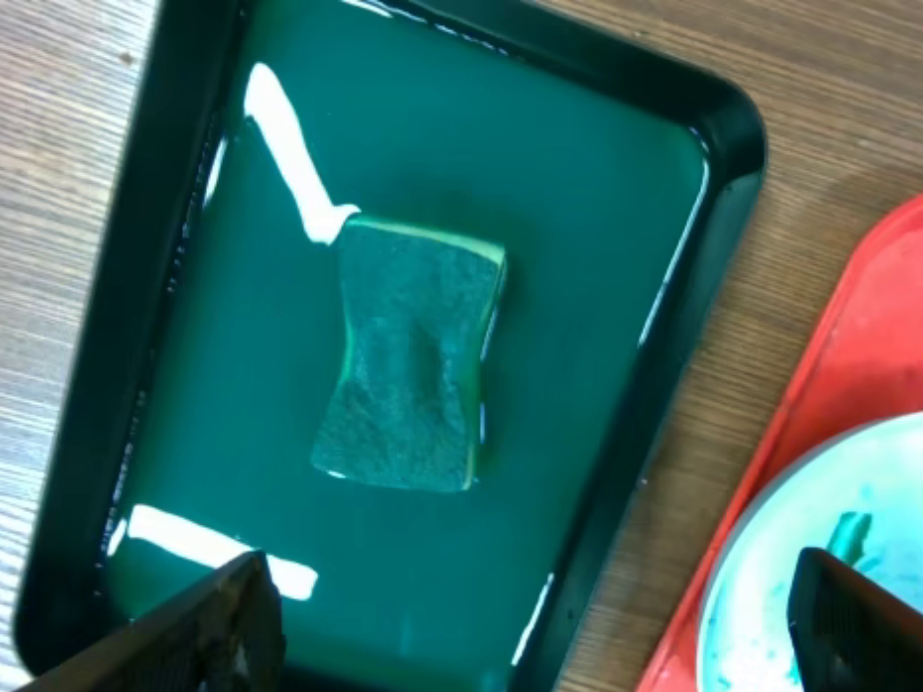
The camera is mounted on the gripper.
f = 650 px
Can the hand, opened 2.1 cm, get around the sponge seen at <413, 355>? No.
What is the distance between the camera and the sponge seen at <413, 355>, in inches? 9 in.
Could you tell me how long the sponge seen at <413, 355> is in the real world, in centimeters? 9 cm.
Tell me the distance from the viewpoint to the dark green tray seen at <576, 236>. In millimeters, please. 239 mm.
